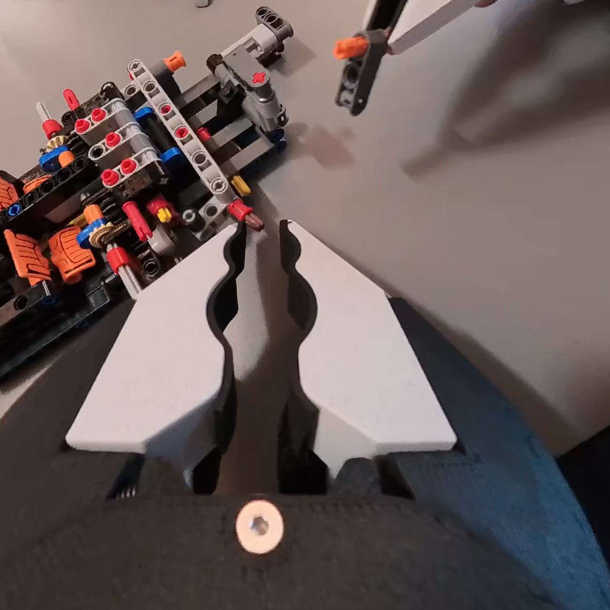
**For this image, determine the depth of the spot at column 577, row 335.**
Approx. 145 mm

**For this image, determine the depth of the spot at column 242, row 41.**
Approx. 158 mm

**For this image, determine the depth of the spot at column 6, row 89.**
Approx. 190 mm

**For this image, determine the depth of the spot at column 96, row 23.**
Approx. 193 mm

**For this image, determine the depth of the spot at column 164, row 298.**
Approx. 91 mm

**For this image, determine the depth of the spot at column 360, row 59.**
Approx. 106 mm

